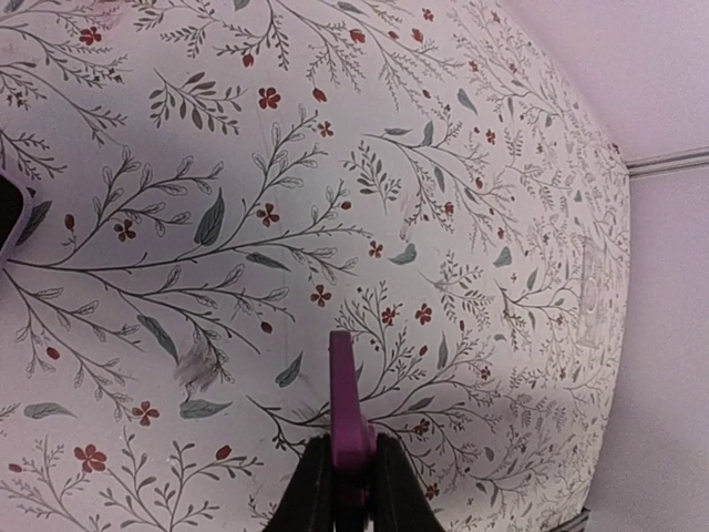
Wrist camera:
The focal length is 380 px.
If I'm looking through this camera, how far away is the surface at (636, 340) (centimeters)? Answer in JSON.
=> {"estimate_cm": 57.4}
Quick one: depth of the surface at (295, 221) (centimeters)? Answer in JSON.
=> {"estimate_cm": 23.8}
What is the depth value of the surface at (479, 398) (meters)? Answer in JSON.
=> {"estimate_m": 0.330}
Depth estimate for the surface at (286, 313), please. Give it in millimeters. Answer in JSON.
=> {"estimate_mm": 232}
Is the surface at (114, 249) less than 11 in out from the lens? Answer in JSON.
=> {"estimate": true}
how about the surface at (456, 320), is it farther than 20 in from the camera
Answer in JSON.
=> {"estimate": false}
